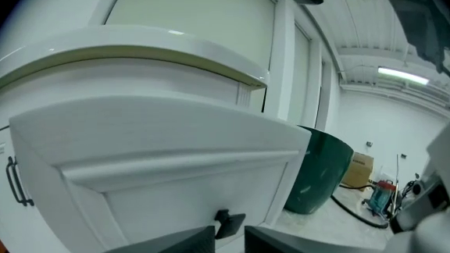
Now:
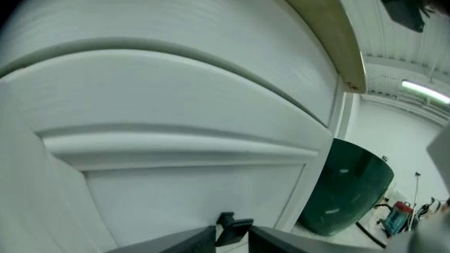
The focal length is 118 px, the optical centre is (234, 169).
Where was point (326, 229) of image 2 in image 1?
[302, 206]
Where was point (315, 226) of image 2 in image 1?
[292, 205]
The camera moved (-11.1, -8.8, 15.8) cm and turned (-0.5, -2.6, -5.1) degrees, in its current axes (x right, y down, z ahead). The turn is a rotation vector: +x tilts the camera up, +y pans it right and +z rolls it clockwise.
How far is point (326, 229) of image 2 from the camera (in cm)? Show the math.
Same point in image 1: (302, 206)
Lens distortion: too large to triangulate
Depth ≈ 67.9 cm
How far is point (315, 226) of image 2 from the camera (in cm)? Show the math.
Same point in image 1: (292, 205)
Lens distortion: too large to triangulate
Depth ≈ 72.1 cm
